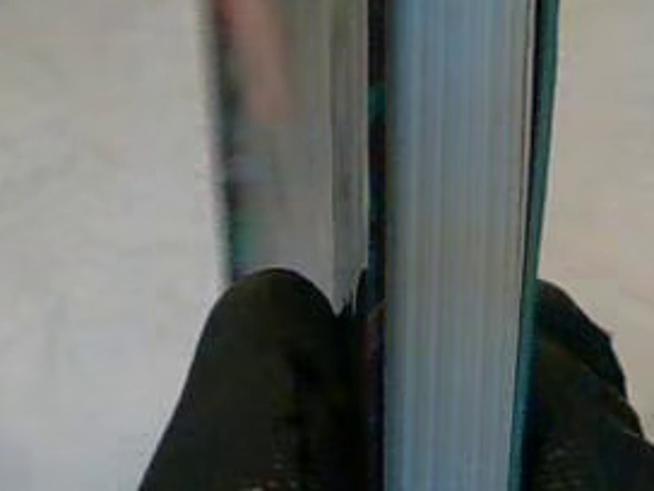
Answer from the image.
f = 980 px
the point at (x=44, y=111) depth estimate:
0.685m
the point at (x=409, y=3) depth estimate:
0.061m
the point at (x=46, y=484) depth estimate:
0.419m
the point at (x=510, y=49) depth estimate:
0.062m
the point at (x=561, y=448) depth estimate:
0.068m
